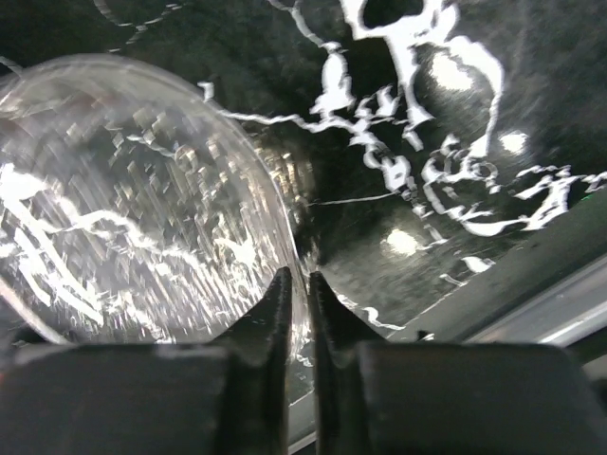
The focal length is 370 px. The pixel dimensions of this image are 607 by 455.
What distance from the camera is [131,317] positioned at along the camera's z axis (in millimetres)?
192

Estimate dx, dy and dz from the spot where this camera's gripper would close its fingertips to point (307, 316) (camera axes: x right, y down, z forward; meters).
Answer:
(0.002, 0.019, 0.020)

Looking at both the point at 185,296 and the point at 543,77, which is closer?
the point at 543,77

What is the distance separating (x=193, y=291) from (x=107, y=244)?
44 millimetres

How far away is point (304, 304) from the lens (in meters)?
0.167

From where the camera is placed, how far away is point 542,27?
0.327ft

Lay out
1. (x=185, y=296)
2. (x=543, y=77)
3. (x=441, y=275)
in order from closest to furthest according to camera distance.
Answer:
(x=543, y=77) < (x=441, y=275) < (x=185, y=296)

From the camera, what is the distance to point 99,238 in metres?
0.167

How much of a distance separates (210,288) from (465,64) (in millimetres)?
135

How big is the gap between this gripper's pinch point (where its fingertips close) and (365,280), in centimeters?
2.7

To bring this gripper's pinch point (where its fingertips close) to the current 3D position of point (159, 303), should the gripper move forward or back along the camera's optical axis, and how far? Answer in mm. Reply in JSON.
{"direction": "forward", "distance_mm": 34}

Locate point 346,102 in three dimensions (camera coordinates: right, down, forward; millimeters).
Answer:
(13, -41, 119)

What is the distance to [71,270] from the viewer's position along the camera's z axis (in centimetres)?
18.1

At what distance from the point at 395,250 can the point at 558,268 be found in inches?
2.99

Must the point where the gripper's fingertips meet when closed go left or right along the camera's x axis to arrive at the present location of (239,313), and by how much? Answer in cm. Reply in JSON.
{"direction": "left", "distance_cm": 3.1}

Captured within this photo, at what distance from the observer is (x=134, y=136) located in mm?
136

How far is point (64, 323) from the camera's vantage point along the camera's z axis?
0.674 ft

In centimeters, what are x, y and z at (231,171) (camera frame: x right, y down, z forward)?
(-2.8, -2.2, 13.8)

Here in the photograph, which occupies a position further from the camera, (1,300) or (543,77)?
(1,300)

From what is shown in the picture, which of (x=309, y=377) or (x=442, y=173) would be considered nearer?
(x=442, y=173)

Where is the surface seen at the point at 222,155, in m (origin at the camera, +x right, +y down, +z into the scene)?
(-0.031, -0.028, 0.135)

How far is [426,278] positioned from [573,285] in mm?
67

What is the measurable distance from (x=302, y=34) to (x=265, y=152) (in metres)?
0.040

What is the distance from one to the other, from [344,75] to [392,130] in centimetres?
2.3

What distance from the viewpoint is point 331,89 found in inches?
4.63

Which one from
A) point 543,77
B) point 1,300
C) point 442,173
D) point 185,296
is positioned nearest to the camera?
point 543,77

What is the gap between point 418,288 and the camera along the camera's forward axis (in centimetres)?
15.3
